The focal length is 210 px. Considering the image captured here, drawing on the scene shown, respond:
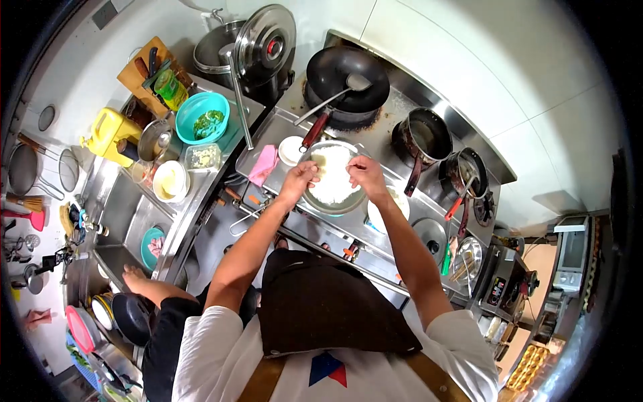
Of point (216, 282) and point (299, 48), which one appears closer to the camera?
point (216, 282)

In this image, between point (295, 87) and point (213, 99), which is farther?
point (295, 87)

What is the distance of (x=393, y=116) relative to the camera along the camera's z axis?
79.9 centimetres

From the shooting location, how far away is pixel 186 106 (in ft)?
2.030

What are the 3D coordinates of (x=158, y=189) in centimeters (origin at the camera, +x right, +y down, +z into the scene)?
(-59.0, -5.1, 62.0)

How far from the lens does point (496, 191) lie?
2.778 feet

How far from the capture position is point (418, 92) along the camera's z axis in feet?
2.656

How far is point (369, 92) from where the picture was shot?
0.733 metres

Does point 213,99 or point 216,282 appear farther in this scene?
point 213,99

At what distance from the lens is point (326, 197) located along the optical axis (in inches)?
27.28

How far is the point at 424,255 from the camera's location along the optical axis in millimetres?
376

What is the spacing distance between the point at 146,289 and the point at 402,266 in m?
0.707

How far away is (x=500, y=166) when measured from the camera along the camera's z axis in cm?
87.8

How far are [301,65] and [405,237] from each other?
106.2cm

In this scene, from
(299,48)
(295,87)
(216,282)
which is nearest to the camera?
(216,282)

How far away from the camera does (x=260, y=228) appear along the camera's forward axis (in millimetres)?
440

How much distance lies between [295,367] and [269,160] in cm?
66.6

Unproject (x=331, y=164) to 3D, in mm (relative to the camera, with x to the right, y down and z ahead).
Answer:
(61, -128, 688)

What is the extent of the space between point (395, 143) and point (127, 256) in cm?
226.1

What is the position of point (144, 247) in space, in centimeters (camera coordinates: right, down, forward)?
(-89.6, 23.8, 80.3)

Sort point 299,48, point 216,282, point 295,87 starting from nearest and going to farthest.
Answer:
1. point 216,282
2. point 295,87
3. point 299,48

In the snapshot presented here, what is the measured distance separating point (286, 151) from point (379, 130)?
389mm

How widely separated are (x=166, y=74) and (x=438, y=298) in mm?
1005
